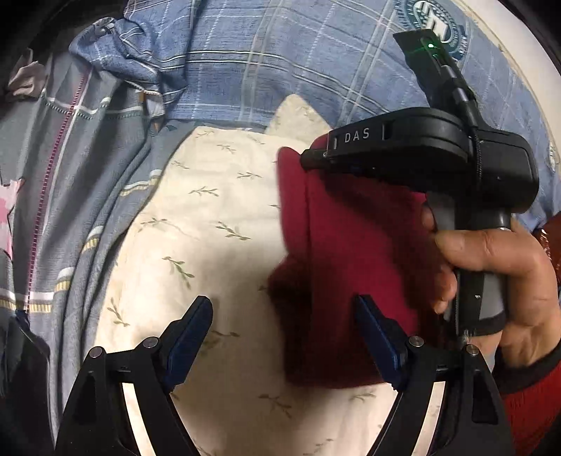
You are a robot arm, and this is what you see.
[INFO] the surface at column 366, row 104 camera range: 0.244 metres
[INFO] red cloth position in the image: column 354, row 253
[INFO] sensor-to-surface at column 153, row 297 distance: 0.120 metres
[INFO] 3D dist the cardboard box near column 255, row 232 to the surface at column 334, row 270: Not in frame
